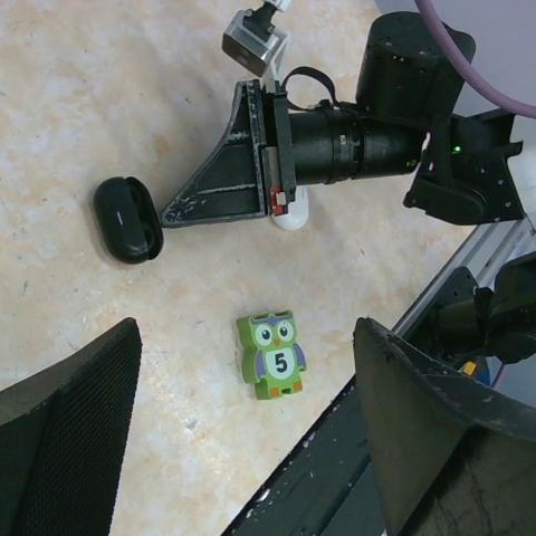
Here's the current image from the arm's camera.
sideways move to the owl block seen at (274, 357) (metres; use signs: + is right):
0.021
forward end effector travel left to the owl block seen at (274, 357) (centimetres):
12.1
